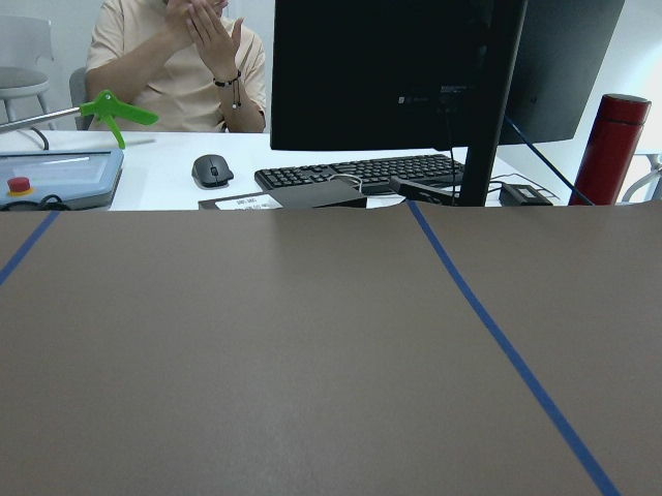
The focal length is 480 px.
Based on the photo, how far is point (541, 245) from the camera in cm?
52.0

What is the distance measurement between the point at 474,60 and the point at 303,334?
48.8 centimetres

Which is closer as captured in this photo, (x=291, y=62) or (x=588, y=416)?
(x=588, y=416)

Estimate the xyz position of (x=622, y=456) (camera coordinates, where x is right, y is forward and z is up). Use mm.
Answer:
(171, 280, -124)

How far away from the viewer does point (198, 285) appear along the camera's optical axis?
41.0 cm

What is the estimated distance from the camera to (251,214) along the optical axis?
544 millimetres

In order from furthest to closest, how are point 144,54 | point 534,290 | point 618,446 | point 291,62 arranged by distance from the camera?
point 144,54, point 291,62, point 534,290, point 618,446

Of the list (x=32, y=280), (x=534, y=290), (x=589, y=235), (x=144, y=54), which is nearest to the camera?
(x=32, y=280)

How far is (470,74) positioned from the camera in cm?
66.6

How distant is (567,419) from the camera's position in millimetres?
302

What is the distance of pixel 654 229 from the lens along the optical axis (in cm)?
57.6

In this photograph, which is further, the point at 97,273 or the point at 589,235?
the point at 589,235

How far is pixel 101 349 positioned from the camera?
33.3 cm

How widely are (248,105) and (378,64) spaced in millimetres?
782

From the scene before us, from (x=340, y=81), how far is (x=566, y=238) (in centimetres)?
33.4

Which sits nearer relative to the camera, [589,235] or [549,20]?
[589,235]

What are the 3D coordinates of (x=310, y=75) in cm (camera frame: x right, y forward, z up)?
(-2.6, 60.2, 21.5)

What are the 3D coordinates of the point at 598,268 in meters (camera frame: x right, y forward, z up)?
(0.271, 0.483, -0.022)

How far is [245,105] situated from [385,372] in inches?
44.49

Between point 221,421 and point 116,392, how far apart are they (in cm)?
7.2

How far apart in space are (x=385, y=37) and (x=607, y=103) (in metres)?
0.33

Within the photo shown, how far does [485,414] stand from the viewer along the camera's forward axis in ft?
0.99

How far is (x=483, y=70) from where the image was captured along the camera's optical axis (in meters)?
0.59
